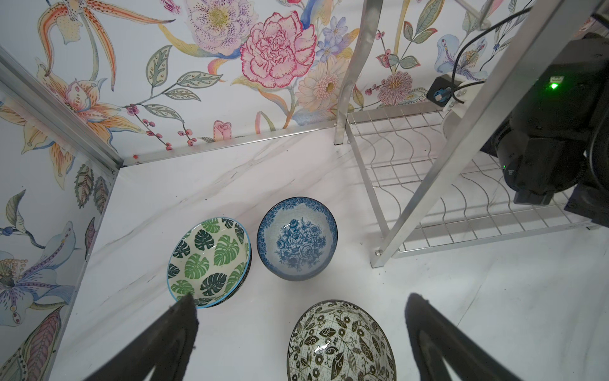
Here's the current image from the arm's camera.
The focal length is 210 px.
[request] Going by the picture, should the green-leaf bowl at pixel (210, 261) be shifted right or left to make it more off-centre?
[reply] Left.
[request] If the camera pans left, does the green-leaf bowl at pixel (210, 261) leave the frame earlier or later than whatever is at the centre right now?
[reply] Later.
